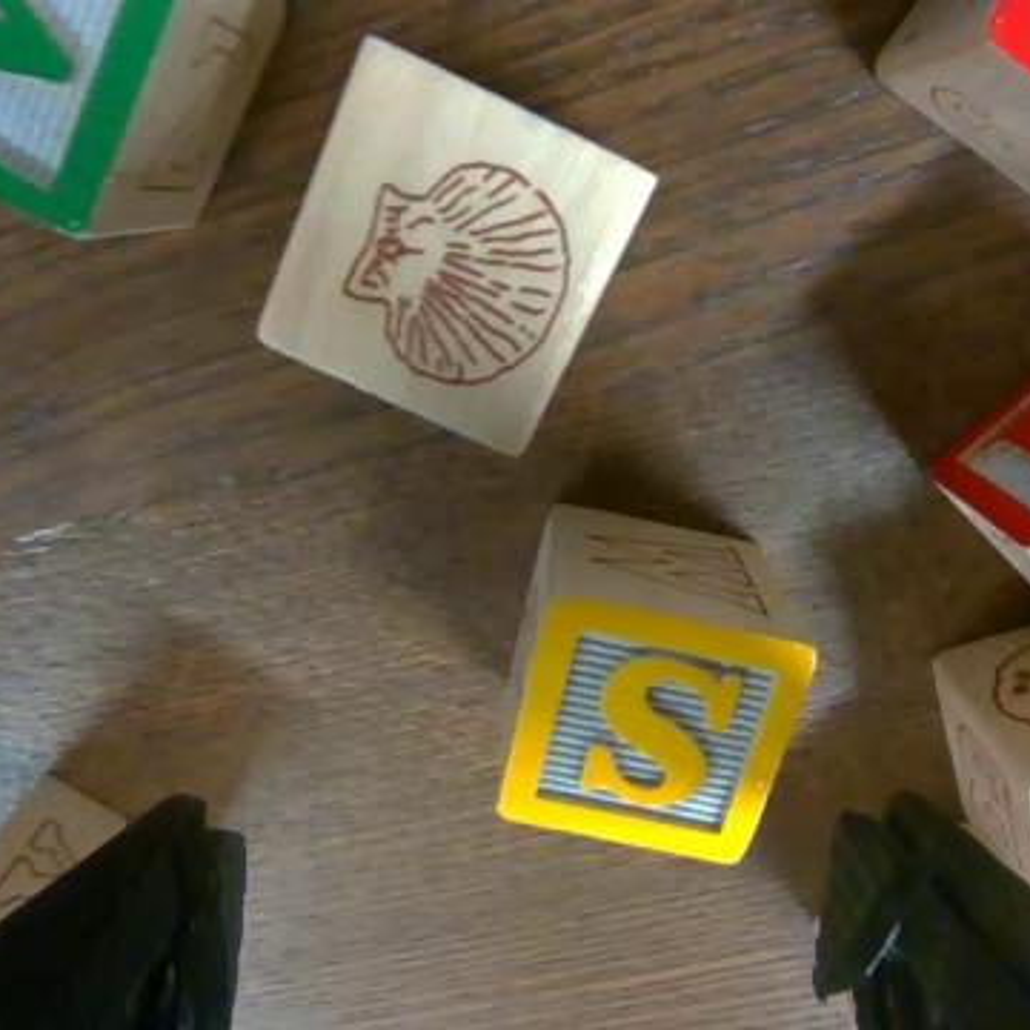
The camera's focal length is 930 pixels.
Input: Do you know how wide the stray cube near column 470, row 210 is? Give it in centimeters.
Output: 2.9 cm
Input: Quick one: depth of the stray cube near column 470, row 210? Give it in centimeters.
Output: It's roughly 8.7 cm from the lens.
